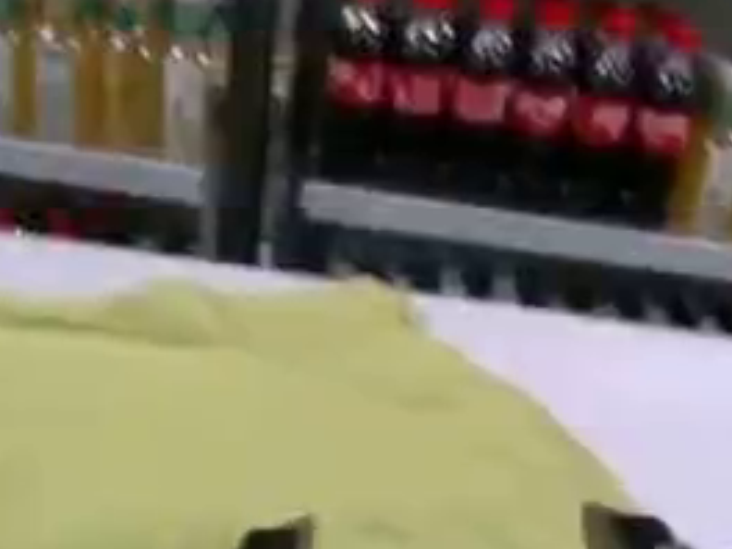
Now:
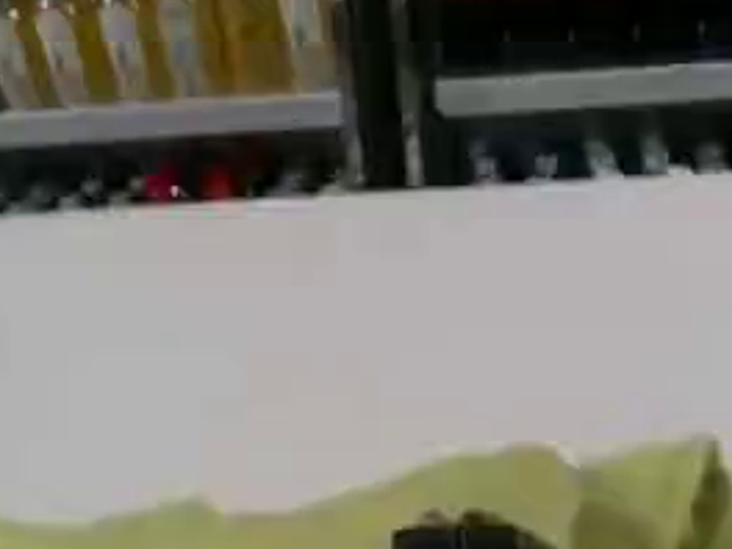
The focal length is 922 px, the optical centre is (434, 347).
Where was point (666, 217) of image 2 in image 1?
[476, 344]
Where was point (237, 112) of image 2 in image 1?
[96, 167]
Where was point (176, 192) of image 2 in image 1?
[15, 234]
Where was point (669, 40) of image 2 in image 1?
[532, 192]
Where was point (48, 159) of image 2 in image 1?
out of view
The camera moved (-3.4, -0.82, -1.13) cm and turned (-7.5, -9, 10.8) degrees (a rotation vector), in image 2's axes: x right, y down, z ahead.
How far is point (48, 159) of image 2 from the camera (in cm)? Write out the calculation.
In image 1: out of view, so can't triangulate
Depth ≈ 136.1 cm
